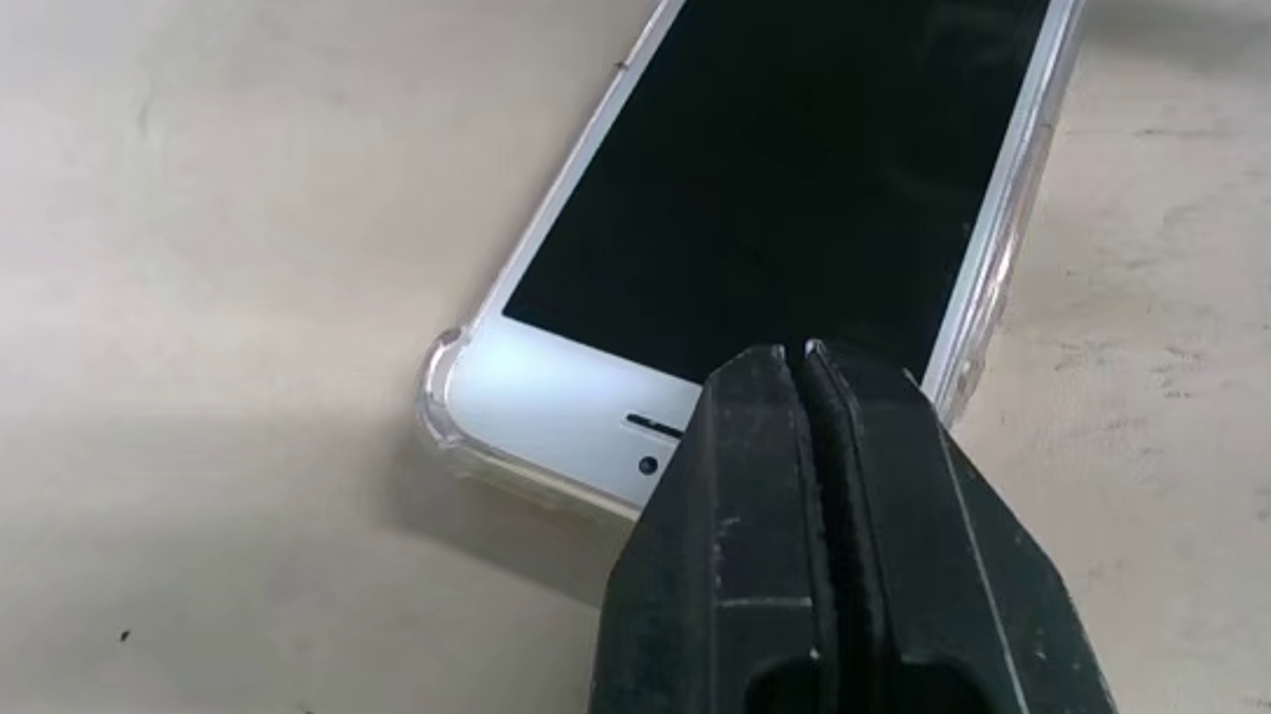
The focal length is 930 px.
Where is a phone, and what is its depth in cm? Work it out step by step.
Location: (811, 153)
Endpoints: (617, 73), (997, 312)
Size in pixels = sqrt((997 - 617)^2 + (312 - 73)^2) = 449 px
True size: about 6.4 cm
Distance from the camera = focal length * true size / size in pixels = 930 * 6.4 / 449 = 13.3 cm
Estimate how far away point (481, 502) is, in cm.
10.7
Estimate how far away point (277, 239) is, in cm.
12.9
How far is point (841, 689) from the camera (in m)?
0.06
